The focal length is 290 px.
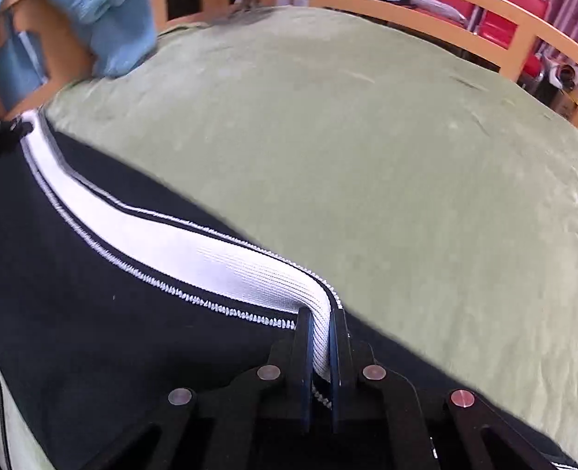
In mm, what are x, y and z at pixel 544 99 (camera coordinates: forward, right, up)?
(942, 1337, 758)

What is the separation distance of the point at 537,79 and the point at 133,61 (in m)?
1.700

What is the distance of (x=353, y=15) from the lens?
0.692m

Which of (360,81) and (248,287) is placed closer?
(248,287)

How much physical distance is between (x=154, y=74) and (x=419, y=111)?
1.678ft

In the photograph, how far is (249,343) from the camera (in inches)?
5.88

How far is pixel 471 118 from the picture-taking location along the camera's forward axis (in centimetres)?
40.4

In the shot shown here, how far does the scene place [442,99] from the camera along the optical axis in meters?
0.431

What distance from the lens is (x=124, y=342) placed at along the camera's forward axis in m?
0.149

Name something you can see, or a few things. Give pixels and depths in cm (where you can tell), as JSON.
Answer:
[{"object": "bed", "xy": [408, 159], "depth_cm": 32.3}, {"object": "pants", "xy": [106, 322]}]

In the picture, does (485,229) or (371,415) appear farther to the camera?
(485,229)

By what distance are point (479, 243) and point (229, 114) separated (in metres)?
0.353

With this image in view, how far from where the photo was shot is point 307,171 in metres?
0.302

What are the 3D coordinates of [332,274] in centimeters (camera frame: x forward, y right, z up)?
(23.0, 3.5, -3.3)

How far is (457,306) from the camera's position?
8.41 inches

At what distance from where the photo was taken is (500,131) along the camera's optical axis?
391mm

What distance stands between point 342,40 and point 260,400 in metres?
0.748

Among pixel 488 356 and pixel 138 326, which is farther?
pixel 488 356
